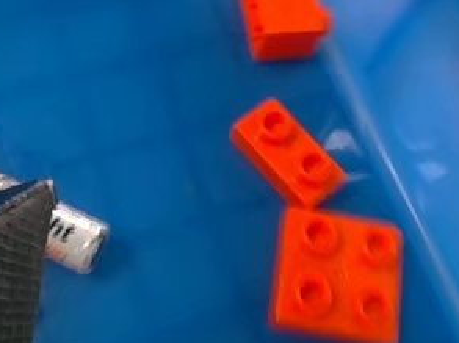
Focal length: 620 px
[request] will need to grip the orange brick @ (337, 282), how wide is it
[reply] roughly 1.3 in
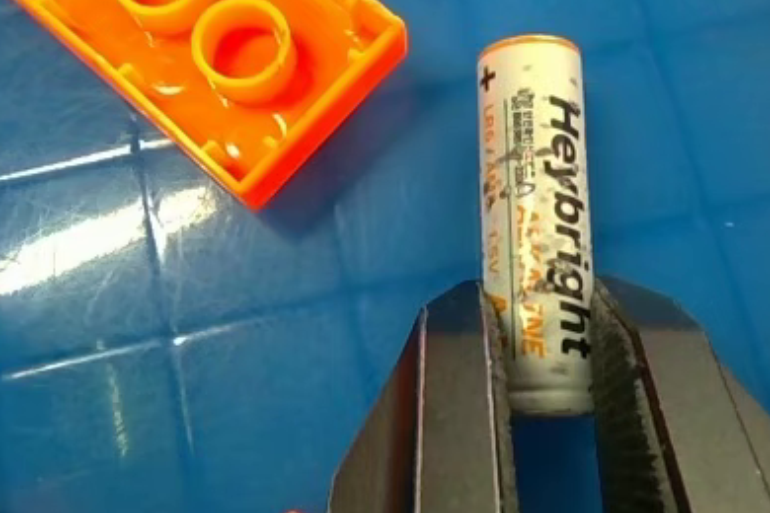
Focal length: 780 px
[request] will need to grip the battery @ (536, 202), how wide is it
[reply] roughly 0.5 in
